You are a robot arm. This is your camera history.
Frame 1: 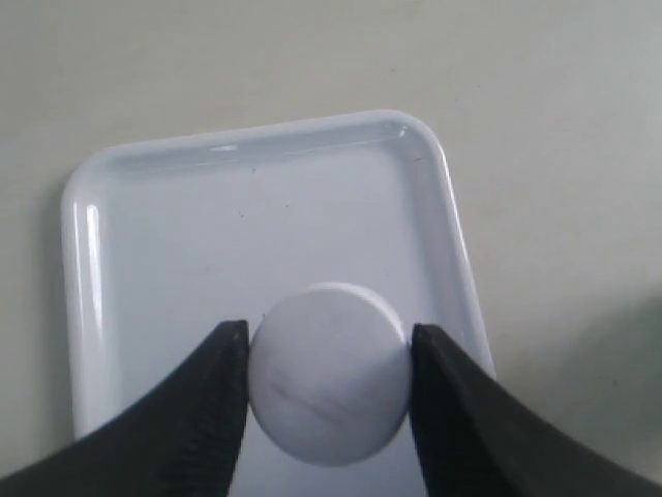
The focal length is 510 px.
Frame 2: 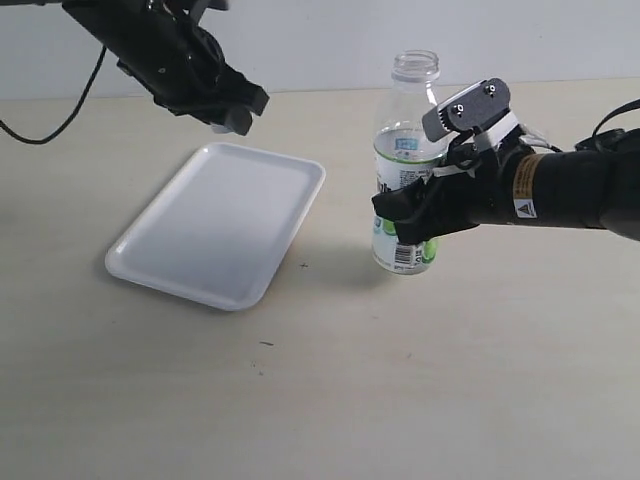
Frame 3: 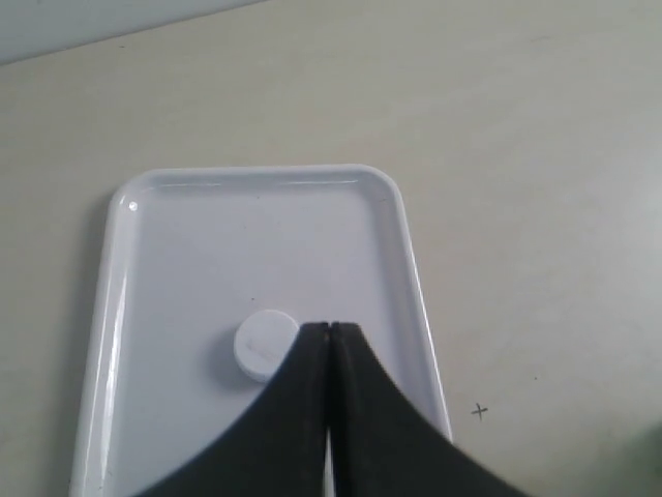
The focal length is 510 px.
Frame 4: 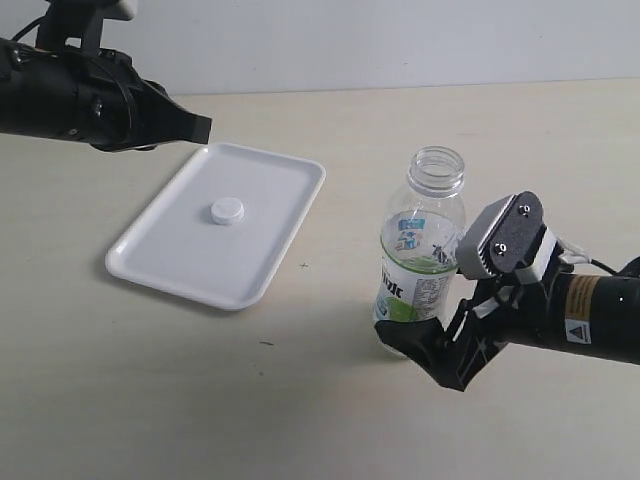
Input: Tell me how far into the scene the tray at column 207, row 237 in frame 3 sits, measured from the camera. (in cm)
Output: 35.7 cm
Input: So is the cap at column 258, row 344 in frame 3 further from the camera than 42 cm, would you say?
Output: no
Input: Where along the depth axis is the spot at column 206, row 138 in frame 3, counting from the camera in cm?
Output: 40.6 cm
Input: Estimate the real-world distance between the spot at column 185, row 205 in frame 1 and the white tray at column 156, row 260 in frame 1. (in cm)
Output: 3.3 cm
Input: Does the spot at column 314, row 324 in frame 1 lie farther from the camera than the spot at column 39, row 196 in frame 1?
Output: no
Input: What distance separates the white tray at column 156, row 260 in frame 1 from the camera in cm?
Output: 27.5 cm
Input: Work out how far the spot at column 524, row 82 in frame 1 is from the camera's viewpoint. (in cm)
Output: 28.4 cm
